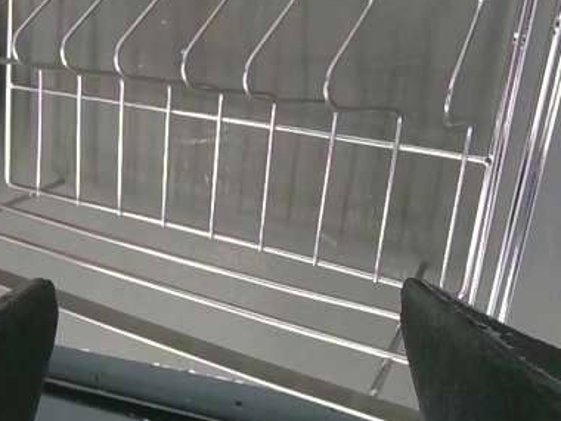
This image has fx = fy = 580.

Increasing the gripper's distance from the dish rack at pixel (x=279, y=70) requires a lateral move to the left.
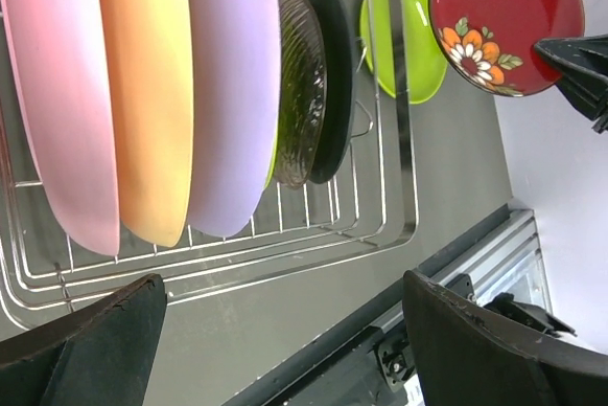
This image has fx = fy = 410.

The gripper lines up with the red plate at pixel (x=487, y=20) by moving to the right.
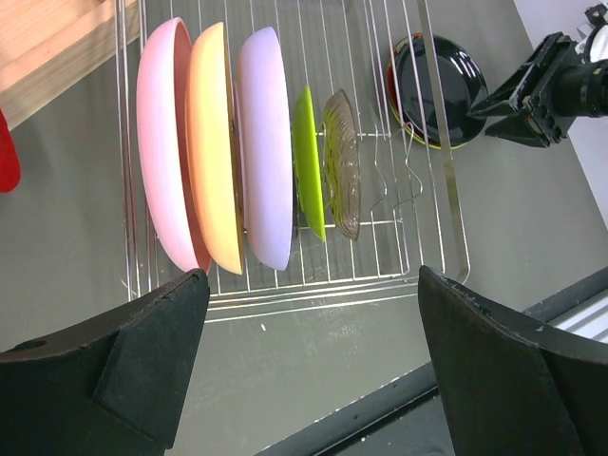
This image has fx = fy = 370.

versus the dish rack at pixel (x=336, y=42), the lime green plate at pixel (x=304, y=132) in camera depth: closer
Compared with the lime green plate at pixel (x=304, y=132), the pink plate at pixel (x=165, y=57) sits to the left in the photo.
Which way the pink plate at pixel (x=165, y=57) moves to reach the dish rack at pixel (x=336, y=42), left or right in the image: right.
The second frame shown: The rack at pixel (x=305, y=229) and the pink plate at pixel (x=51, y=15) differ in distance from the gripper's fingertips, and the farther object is the rack.
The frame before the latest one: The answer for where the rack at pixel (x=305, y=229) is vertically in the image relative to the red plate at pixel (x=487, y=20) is down.
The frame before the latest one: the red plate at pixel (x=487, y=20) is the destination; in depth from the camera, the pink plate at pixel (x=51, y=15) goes farther
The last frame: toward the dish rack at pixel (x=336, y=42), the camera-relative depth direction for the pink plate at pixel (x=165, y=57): farther
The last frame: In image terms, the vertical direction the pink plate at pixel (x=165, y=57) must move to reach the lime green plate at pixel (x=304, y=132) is down.
